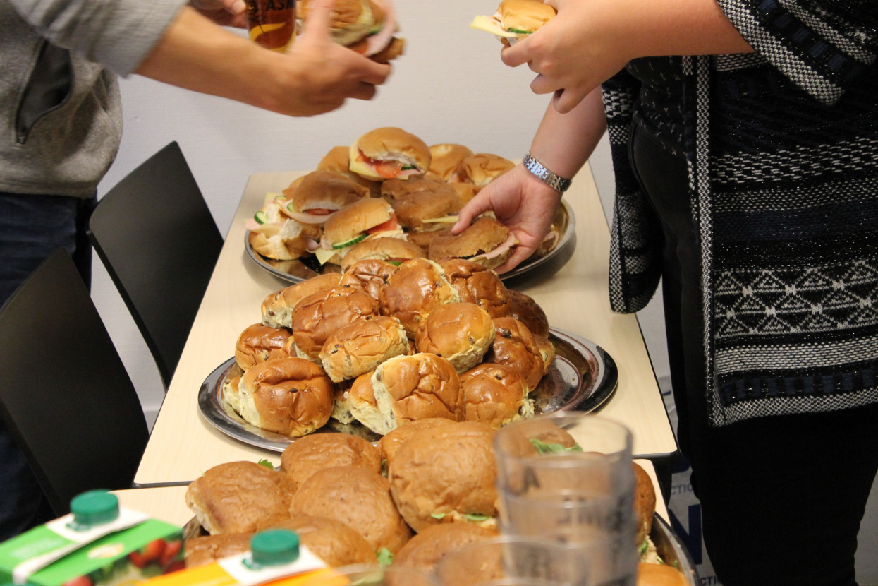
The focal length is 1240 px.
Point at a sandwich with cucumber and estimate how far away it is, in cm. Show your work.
Location: (357, 227)
Endpoints: (314, 251), (393, 209)
Span in pixels = sqrt((393 - 314)**2 + (251 - 209)**2) = 89 px
Physical span ~ 11.4 cm
Depth = focal length * physical span / span in pixels = 1240 * 11.4 / 89 = 158.8 cm
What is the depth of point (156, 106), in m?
2.40
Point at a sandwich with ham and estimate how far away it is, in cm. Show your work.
Location: (389, 154)
Endpoints: (350, 154), (431, 155)
Span in pixels = sqrt((431 - 350)**2 + (155 - 154)**2) = 81 px
Physical span ~ 11.8 cm
Depth = focal length * physical span / span in pixels = 1240 * 11.8 / 81 = 180.6 cm
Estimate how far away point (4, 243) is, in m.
1.48
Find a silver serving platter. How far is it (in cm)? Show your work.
Location: (553, 392)
Endpoints: (205, 416), (616, 374)
Span in pixels = sqrt((616 - 205)**2 + (416 - 374)**2) = 413 px
Physical span ~ 42.1 cm
Depth = focal length * physical span / span in pixels = 1240 * 42.1 / 413 = 126.4 cm
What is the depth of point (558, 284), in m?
1.55
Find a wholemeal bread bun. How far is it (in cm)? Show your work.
Location: (354, 504)
Endpoints: (305, 481), (411, 532)
Span in pixels = sqrt((411 - 305)**2 + (532 - 481)**2) = 118 px
Physical span ~ 9.2 cm
Depth = focal length * physical span / span in pixels = 1240 * 9.2 / 118 = 96.7 cm
